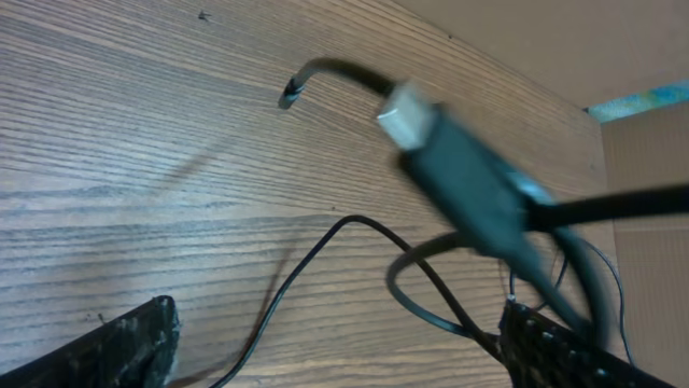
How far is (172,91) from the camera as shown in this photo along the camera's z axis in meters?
0.254

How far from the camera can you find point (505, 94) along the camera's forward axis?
1.654ft

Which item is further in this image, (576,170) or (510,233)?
(576,170)

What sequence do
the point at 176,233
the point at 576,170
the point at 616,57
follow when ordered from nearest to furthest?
the point at 176,233 → the point at 616,57 → the point at 576,170

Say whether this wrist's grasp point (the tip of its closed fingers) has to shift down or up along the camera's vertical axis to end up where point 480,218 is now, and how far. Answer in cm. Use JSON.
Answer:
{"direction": "up", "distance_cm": 2.8}

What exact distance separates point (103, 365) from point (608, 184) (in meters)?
0.799

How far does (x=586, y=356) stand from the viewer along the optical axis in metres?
0.064

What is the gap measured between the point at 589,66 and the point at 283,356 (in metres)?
0.562

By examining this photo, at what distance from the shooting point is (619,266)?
2.027ft

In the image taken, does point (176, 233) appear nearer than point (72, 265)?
No

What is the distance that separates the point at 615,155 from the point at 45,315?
32.61 inches

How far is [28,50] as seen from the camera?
0.211 m

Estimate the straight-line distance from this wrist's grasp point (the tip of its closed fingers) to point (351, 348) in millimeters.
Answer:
225

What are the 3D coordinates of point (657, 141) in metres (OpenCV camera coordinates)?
(0.544, -0.093, 0.605)

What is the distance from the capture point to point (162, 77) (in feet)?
0.824

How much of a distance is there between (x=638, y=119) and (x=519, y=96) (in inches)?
11.49

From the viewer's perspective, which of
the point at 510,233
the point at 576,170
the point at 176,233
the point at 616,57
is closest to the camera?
the point at 510,233

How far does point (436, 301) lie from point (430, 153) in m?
0.316

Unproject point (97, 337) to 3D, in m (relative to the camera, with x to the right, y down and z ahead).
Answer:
(-0.050, 0.029, 0.070)

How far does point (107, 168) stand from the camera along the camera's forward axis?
0.223m

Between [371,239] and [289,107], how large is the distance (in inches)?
5.57

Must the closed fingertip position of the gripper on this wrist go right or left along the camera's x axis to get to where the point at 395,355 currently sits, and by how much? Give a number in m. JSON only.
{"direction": "right", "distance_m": 0.047}

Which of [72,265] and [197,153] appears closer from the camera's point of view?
[72,265]

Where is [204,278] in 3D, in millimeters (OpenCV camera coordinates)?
(-99, 59, 244)

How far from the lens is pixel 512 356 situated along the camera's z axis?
0.089m

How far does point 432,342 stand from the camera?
34.8 cm

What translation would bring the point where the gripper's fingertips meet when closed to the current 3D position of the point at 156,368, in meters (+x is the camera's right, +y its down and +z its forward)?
(-0.045, 0.008, -0.011)
